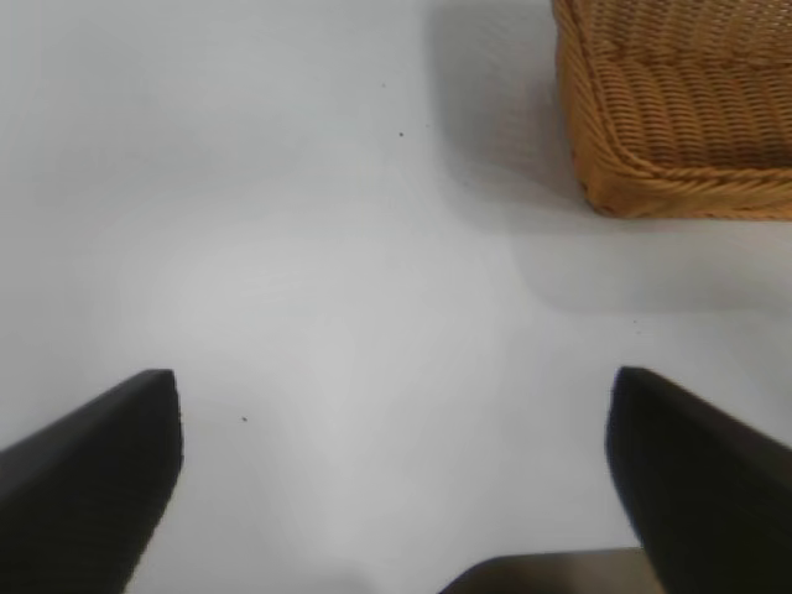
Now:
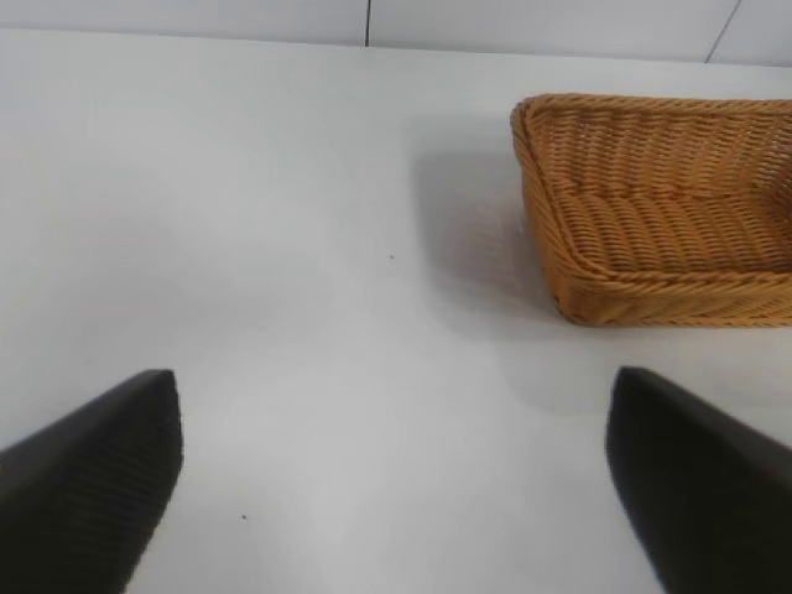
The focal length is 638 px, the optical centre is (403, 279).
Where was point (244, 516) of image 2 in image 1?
[244, 418]
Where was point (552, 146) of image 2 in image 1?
[595, 1]
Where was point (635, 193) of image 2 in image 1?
[684, 60]
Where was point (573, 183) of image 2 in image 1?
[614, 46]
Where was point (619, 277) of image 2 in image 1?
[664, 174]
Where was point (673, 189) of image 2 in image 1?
[728, 56]
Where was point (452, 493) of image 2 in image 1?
[460, 397]
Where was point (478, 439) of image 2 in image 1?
[490, 342]
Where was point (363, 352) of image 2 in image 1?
[368, 242]
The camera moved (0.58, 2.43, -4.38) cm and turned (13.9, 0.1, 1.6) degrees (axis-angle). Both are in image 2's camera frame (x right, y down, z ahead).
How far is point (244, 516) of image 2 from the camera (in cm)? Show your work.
In image 1: (244, 418)
Lens distortion: small
Corrected for the turn = (244, 418) rotated by (-13.9, -0.1, -1.6) degrees = (235, 598)
Parallax in y = 598 - 516 = 82 px
Pixels from centre = 598 - 279 = 319 px
Depth = (focal length * move down - pixels from centre * move ahead) / parallax = (638 * 2.43 - 319 * (-4.38)) / 82 = (1550.34 - (-1397.22)) / 82 = 2947.56 / 82 = 35.9 cm
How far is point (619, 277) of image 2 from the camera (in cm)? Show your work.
In image 1: (664, 174)
Lens distortion: small
Corrected for the turn = (664, 174) rotated by (-13.9, -0.1, -1.6) degrees = (659, 323)
Parallax in y = 323 - 277 = 46 px
Pixels from centre = 323 - 279 = 44 px
Depth = (focal length * move down - pixels from centre * move ahead) / parallax = (638 * 2.43 - 44 * (-4.38)) / 46 = (1550.34 - (-192.72)) / 46 = 1743.06 / 46 = 37.9 cm
